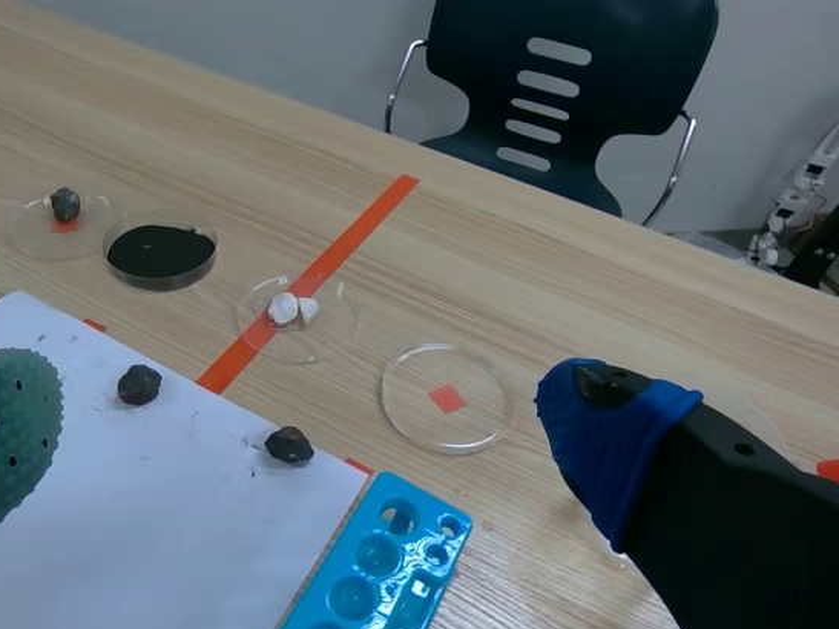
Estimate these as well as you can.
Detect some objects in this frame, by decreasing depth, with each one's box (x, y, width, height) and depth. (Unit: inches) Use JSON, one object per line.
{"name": "black chair", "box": [385, 0, 333, 226], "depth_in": 42.1}
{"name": "black rock", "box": [51, 187, 30, 35], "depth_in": 19.4}
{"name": "clear petri dish", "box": [8, 190, 115, 71], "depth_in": 19.4}
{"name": "petri dish with black powder", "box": [104, 210, 114, 81], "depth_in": 19.2}
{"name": "clear petri dish", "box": [235, 273, 122, 91], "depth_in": 17.7}
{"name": "white stone", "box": [298, 298, 23, 27], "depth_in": 17.6}
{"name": "clear petri dish", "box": [683, 379, 108, 83], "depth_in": 17.5}
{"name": "white stone", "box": [267, 291, 32, 36], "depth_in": 17.4}
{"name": "clear petri dish", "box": [380, 344, 134, 110], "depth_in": 16.5}
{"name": "black rock", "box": [118, 365, 43, 42], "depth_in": 15.0}
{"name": "black rock", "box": [265, 426, 49, 39], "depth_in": 14.3}

